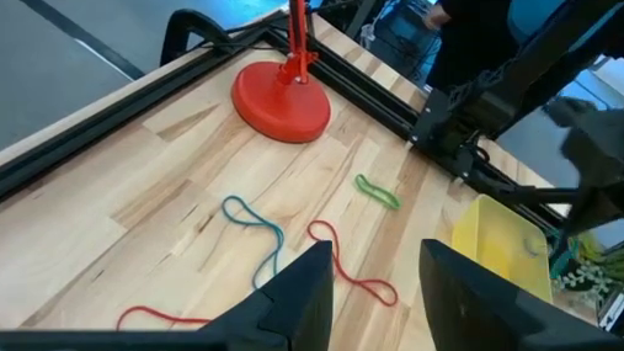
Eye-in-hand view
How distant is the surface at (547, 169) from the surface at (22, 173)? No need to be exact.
~290 centimeters
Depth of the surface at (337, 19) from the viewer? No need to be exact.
~252 centimeters
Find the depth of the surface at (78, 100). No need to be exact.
~152 centimeters
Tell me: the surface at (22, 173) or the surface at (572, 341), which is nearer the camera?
The surface at (572, 341)
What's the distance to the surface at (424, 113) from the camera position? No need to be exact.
~72 centimeters
